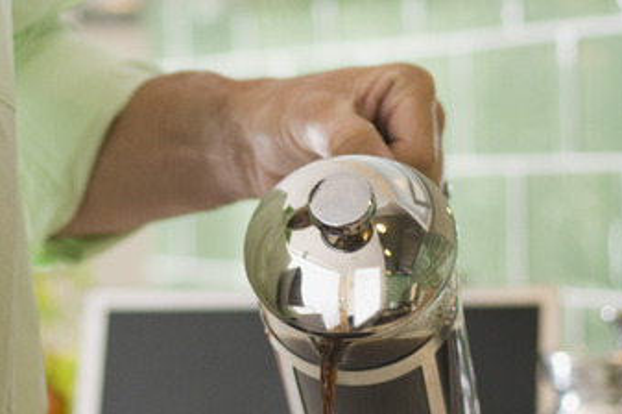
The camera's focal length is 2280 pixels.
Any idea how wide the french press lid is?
0.098 metres.

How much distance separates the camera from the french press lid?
1.064 metres.

